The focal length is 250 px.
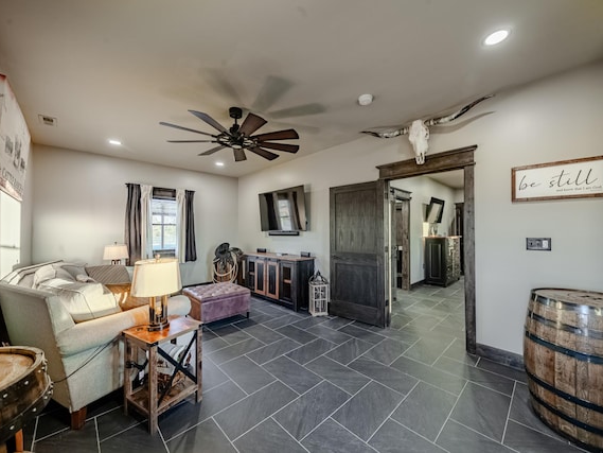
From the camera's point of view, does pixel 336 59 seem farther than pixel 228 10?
Yes

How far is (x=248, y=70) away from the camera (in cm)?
223

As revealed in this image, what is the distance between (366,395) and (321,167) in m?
3.39

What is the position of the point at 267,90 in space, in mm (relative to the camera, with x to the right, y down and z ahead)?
(-336, -1364, 2527)

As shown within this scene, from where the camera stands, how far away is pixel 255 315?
13.4 ft

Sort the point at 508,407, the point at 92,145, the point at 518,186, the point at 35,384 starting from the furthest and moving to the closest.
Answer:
the point at 92,145 → the point at 518,186 → the point at 508,407 → the point at 35,384

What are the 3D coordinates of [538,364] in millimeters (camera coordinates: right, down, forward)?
(1673, 969, 1729)

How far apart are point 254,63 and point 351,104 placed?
117cm

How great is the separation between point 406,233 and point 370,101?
3.55 m

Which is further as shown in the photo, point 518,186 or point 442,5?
point 518,186

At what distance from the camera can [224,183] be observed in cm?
643

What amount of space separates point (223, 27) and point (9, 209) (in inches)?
109

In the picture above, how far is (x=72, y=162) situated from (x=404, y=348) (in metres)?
6.03

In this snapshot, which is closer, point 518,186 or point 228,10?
point 228,10

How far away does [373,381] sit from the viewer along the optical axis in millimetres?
2282

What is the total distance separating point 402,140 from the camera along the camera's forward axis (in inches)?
132

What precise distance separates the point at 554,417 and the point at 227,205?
6.30 metres

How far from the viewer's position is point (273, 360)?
2663 mm

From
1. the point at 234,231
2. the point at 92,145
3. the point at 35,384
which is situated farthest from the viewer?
the point at 234,231

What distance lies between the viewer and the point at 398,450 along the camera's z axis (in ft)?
5.16

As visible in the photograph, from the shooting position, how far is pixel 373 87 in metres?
2.48

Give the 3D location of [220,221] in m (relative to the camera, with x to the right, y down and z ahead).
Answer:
(-2.02, -0.13, 6.37)

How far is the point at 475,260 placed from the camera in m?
2.70
